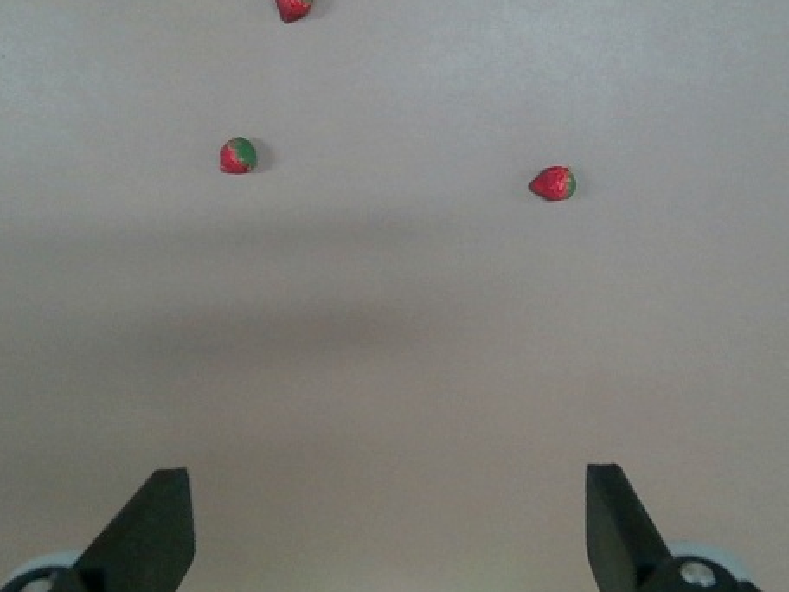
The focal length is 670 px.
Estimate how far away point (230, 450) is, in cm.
67.8
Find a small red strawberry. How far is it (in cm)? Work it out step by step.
Position in the image: (554, 184)
Endpoints: (530, 183), (575, 183)
Apparent size = 575 - 530 = 45 px
Real size: about 4.1 cm
Depth = focal length * real size / apparent size = 670 * 4.1 / 45 = 61.0 cm
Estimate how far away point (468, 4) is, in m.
0.598
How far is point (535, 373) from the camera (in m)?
0.661
